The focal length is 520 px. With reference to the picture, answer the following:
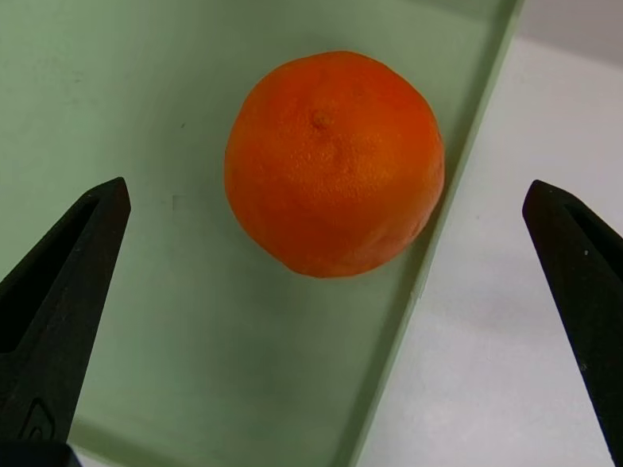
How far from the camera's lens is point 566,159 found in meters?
0.217

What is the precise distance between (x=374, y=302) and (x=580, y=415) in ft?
0.312

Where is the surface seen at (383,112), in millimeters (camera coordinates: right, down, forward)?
(20, -34, 147)

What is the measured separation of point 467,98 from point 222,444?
7.13 inches

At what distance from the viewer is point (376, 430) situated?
0.732ft

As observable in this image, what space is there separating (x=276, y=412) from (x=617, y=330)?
0.536 feet

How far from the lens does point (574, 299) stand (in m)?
0.101

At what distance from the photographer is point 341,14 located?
0.217 meters

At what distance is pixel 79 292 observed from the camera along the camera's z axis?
0.089 metres

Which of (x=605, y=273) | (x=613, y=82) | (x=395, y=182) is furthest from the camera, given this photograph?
(x=613, y=82)

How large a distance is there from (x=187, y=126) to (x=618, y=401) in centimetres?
18.6

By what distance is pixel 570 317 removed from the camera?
10.2 centimetres

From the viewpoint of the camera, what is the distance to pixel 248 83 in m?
0.220

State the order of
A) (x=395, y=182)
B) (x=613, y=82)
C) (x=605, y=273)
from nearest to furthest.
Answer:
(x=605, y=273)
(x=395, y=182)
(x=613, y=82)

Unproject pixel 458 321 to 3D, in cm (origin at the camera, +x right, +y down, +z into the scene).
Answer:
(6.1, 3.7, 22.0)

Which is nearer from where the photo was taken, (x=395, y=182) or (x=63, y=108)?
(x=395, y=182)

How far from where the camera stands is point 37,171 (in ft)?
0.738

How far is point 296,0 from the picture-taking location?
8.57 inches

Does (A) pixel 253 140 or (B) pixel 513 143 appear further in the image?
(B) pixel 513 143

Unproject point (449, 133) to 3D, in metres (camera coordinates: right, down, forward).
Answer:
(0.057, -0.042, 0.217)

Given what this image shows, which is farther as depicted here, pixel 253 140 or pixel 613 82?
pixel 613 82

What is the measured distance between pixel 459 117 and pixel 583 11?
0.217ft

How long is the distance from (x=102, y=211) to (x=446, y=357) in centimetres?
16.5
